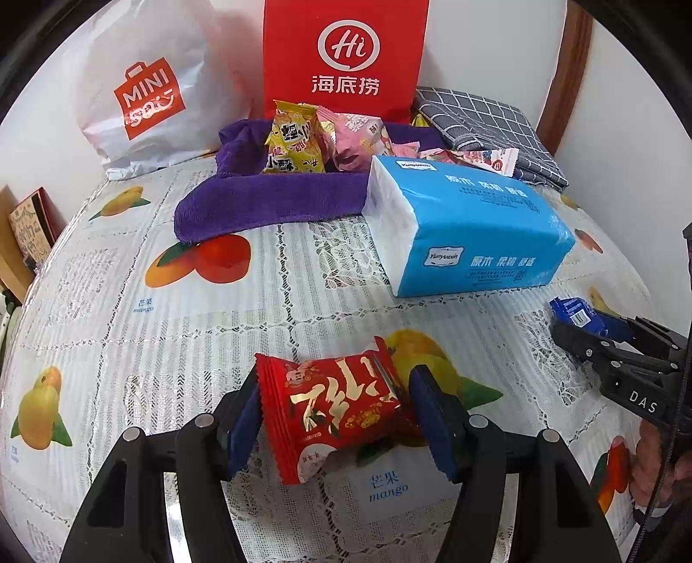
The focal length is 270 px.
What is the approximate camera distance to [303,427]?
8.8 cm

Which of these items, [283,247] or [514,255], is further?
[283,247]

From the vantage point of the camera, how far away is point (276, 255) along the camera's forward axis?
0.177 meters

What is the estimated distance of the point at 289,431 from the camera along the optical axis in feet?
0.286

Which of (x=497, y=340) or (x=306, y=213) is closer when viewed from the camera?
(x=497, y=340)

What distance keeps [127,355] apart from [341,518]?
5.60 inches

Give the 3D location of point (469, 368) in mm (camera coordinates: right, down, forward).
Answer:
(72, 38, 134)

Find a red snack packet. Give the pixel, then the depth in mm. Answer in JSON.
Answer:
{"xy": [337, 407], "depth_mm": 93}

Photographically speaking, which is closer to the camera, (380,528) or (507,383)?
(380,528)

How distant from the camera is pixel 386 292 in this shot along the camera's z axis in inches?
6.50

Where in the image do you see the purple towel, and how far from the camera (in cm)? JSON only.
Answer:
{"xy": [268, 199], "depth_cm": 18.4}

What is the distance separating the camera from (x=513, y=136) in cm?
38.8

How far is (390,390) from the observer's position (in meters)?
0.100

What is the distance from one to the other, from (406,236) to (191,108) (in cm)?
31.8

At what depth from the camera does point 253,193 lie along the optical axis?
0.177 m

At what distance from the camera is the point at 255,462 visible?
93 millimetres

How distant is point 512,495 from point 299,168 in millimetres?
274

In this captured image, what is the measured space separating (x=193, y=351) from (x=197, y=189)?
122 millimetres

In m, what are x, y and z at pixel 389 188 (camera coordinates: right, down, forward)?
(0.029, -0.068, 0.149)
